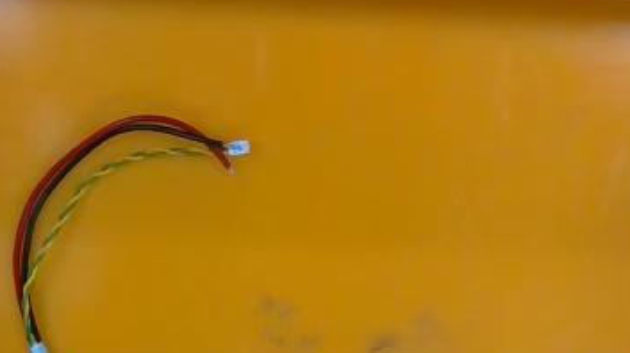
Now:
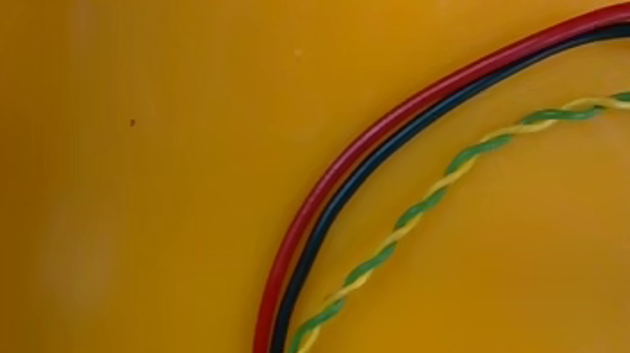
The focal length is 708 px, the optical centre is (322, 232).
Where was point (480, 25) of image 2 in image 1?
[73, 134]
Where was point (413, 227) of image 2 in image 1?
[67, 220]
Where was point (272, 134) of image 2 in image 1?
[0, 191]
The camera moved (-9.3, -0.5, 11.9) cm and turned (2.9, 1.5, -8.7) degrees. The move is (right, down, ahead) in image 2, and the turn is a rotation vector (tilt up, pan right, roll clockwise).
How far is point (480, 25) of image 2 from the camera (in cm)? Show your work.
Same point in image 1: (73, 134)
Lens distortion: small
Without the rotation = (73, 134) rotated by (-2.9, -1.5, 8.7) degrees = (69, 131)
Parallax in x = 69 − 480 = -411 px
Pixels from centre = 69 − 322 = -253 px
Depth = (focal length × move right − pixels from centre × move ahead) ÷ parallax = (708 × (-9.3) − (-253) × 11.9) ÷ (-411) = (-6584.4 − (-3010.7)) ÷ (-411) = -3573.7 ÷ (-411) = 8.7 cm
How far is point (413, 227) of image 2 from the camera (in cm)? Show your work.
Same point in image 1: (67, 220)
Lens distortion: small
Without the rotation = (67, 220) rotated by (-2.9, -1.5, 8.7) degrees = (48, 216)
Parallax in x = 48 − 413 = -365 px
Pixels from centre = 48 − 322 = -274 px
Depth = (focal length × move right − pixels from centre × move ahead) ÷ parallax = (708 × (-9.3) − (-274) × 11.9) ÷ (-365) = (-6584.4 − (-3260.6)) ÷ (-365) = -3323.8 ÷ (-365) = 9.1 cm
